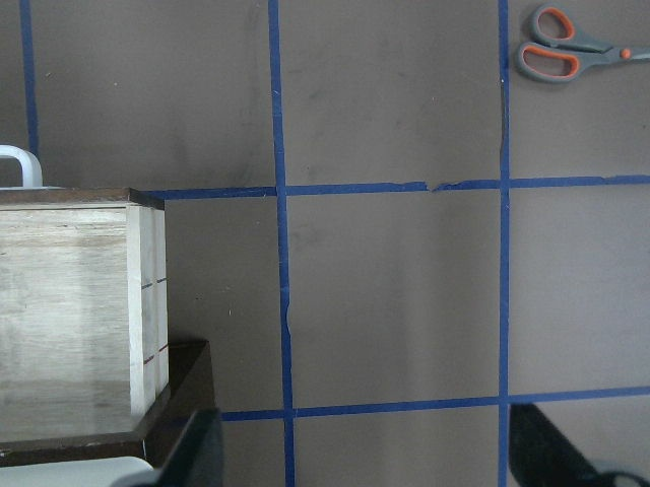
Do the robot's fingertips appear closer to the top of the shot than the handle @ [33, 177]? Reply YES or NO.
NO
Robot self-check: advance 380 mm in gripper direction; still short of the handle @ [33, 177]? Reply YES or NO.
NO
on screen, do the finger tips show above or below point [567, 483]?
above
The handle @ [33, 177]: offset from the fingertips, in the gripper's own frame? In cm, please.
left by 21.8, up by 8.7, forward by 17.4
